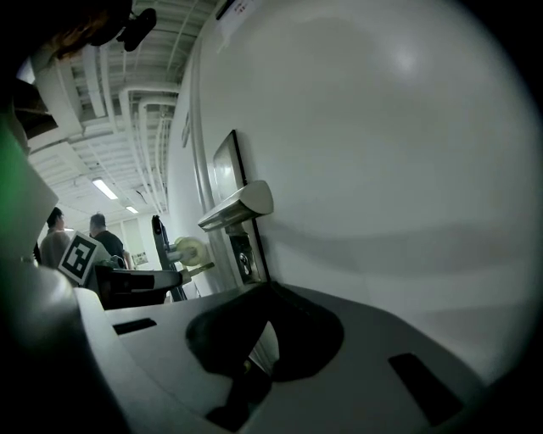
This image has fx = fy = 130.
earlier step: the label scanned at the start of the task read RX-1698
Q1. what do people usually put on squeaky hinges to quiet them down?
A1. a bit of oil

Q2. The spot @ (244, 258) — depth?
A2. about 19.2 centimeters

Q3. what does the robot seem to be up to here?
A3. opening a door

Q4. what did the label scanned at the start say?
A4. the label read RX-1698.

Q5. the depth at the handle @ (239, 207)?
A5. about 7.4 centimeters

Q6. Does point (321, 109) lie farther from the camera than point (287, 143)?
A6. no

Q7. So how far away from us is point (381, 149) in this picture?
A7. about 6.3 centimeters

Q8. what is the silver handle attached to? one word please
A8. door

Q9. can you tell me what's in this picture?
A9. a fisheye view from a gripper shows a pale door with a silver handle, with two people and white ceiling pipes in the background.

